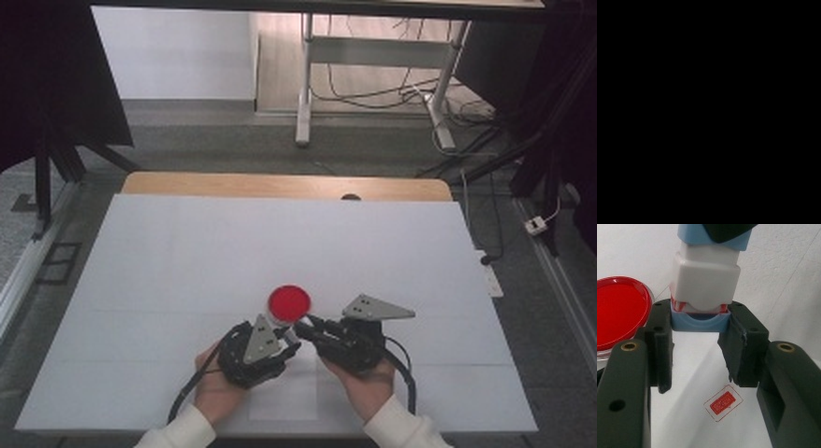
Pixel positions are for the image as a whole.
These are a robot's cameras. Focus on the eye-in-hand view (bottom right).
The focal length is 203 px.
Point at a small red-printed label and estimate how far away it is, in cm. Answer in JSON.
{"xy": [723, 402], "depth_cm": 12.4}
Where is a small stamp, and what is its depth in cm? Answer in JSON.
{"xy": [704, 282], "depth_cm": 9.0}
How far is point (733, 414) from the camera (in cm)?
12.0
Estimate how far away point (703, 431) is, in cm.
11.6
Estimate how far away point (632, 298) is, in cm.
16.8
